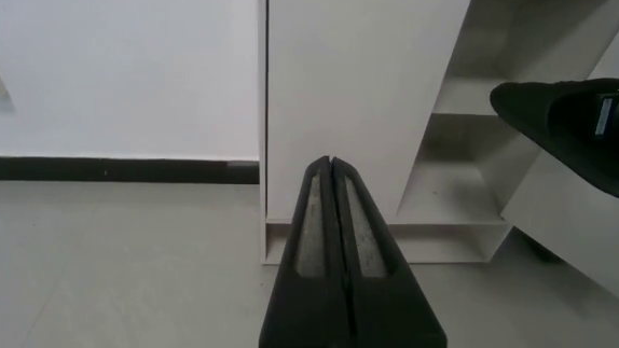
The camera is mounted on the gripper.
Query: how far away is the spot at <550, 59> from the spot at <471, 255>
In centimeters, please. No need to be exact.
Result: Approximately 35 cm.
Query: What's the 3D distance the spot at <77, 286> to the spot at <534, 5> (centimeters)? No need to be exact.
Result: Approximately 82 cm.
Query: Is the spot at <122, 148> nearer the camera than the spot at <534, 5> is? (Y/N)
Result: N.
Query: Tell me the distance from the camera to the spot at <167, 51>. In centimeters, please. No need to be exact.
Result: Approximately 57 cm.
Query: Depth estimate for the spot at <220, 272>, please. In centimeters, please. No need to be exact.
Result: Approximately 58 cm.
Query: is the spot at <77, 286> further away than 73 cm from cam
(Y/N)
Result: N.
